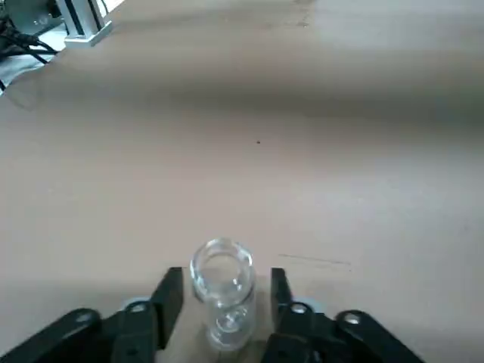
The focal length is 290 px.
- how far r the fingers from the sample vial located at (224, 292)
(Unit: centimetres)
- About 3.0 centimeters.
